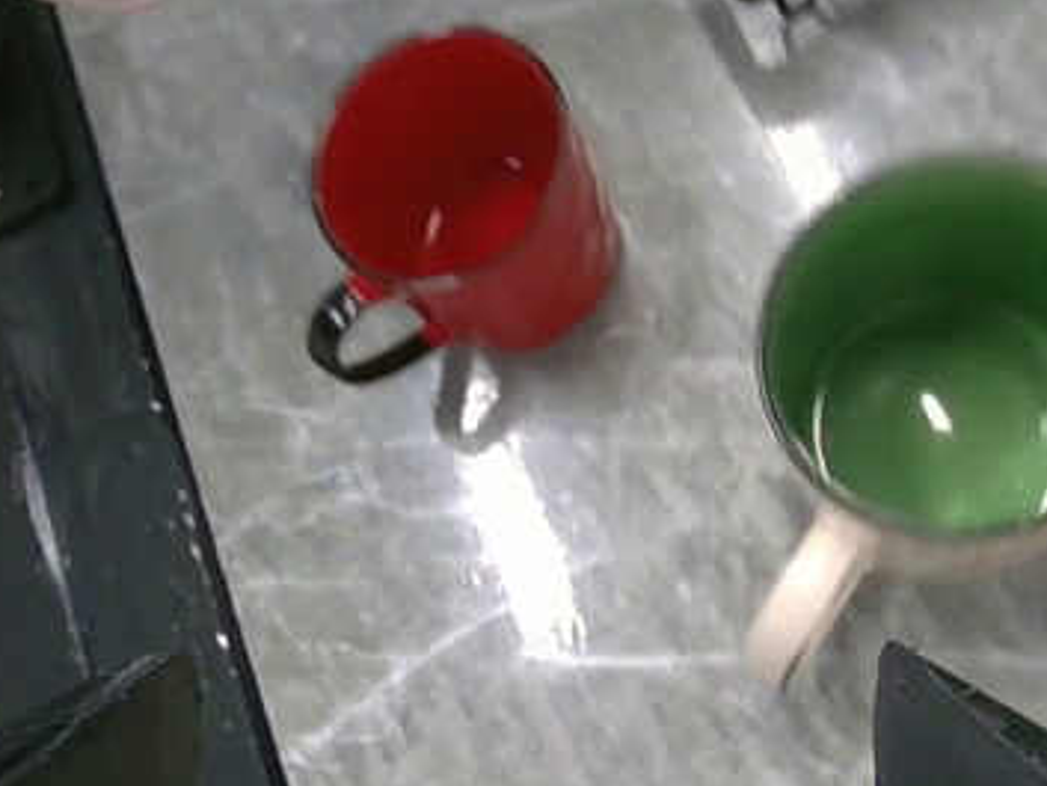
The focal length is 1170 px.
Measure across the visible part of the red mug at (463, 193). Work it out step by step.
Physical span: about 8.9 cm
Endpoints: (321, 224), (591, 167)
Span in the image = sqrt((591 - 321)^2 + (224 - 167)^2) = 276 px
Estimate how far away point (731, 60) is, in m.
0.44
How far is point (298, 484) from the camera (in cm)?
46.2
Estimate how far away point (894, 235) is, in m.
0.34
